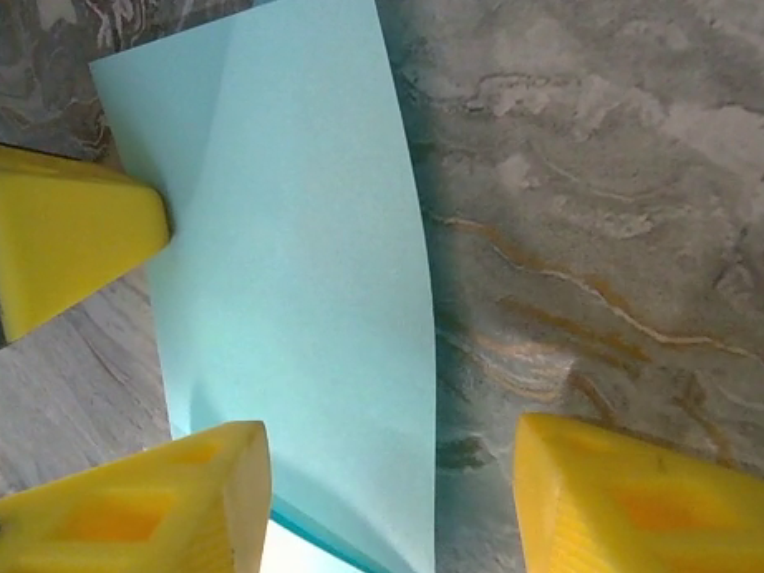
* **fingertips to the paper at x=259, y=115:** 0.065 m
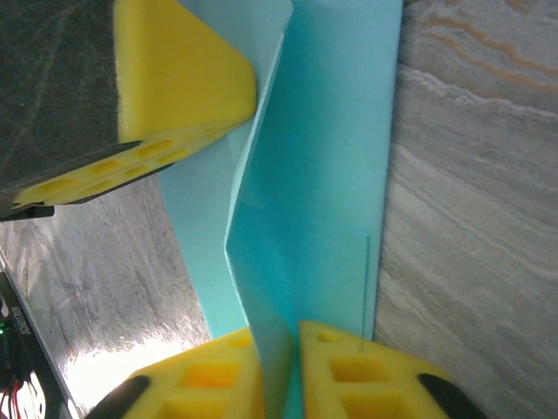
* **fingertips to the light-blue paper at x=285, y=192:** 0.041 m
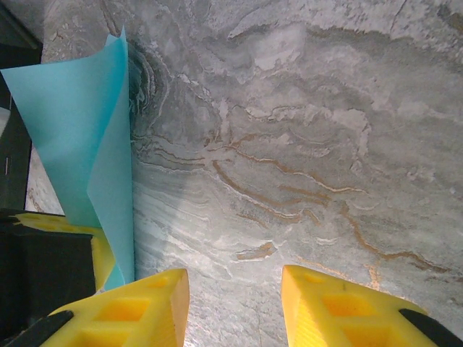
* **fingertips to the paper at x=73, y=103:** 0.130 m
